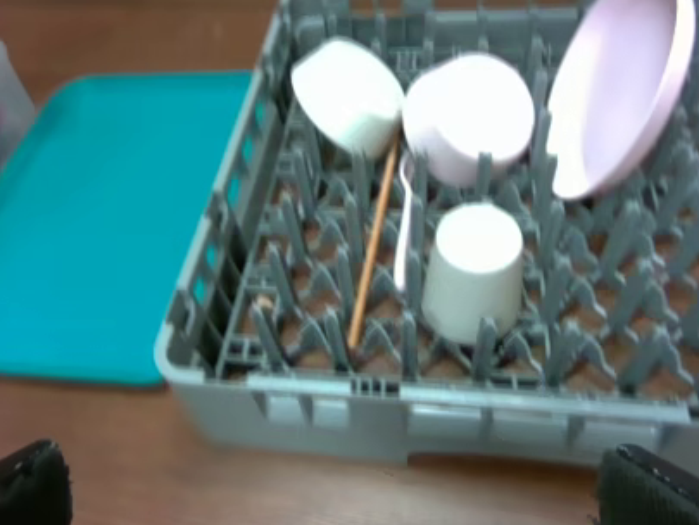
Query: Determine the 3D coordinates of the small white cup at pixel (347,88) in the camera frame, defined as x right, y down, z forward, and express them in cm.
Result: (1.3, -15.5, 48.8)
